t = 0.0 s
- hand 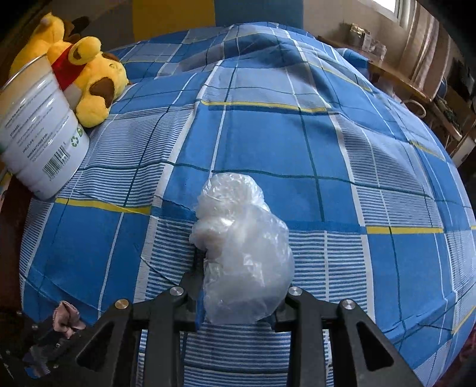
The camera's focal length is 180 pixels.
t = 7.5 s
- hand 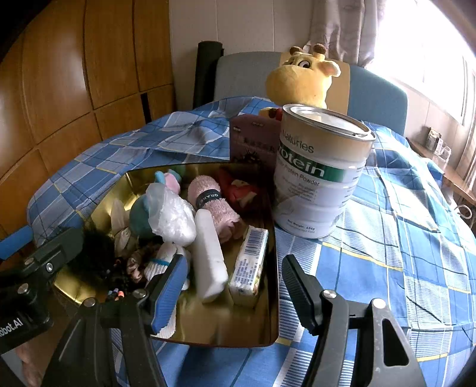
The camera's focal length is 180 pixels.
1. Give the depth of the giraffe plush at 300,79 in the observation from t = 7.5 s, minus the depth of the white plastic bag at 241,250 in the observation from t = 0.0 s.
4.9in
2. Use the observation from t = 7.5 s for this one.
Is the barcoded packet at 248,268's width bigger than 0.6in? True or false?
true
